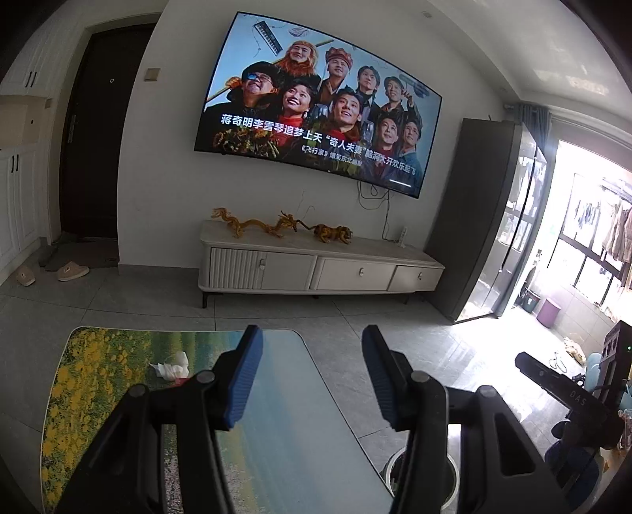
- Work out how far point (364, 79) is from point (384, 258).
A) 858 cm B) 117 cm C) 442 cm D) 228 cm
- B
- the depth at point (364, 79)?
A) 588 cm B) 114 cm C) 196 cm D) 340 cm
- B
- how far point (319, 206) from point (408, 308)
A) 108 cm B) 231 cm
- A
- Give me the depth of point (384, 258).
A) 227 cm B) 155 cm
- B
- From the camera, how far is point (223, 327)?
A) 116 cm B) 183 cm
- A
- Estimate how far from the lens point (165, 407) is.
A) 10 cm B) 27 cm C) 17 cm D) 6 cm
- D
- Compute the norm of the vector from point (416, 193) to point (165, 407).
A) 295 cm B) 188 cm
- B
- Along the camera's optical axis, how much farther is point (408, 308) than point (319, 206)?
A) 79 cm B) 32 cm C) 50 cm D) 123 cm
- B
